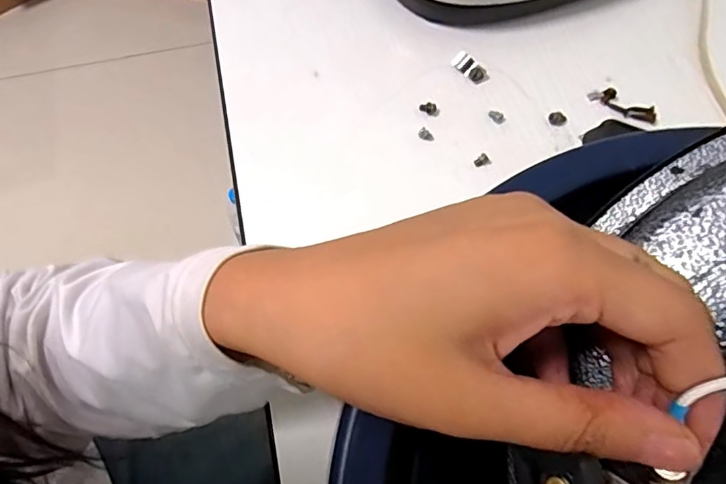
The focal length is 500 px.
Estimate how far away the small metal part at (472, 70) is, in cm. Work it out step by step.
Endpoints: (456, 57), (485, 81)
Real size ≈ 2.5 cm
Size in pixels = √((485 − 456)² + (81 − 57)²) = 38 px
Distance from the camera = focal length × real size ÷ size in pixels = 500 × 2.5 ÷ 38 = 32.9 cm
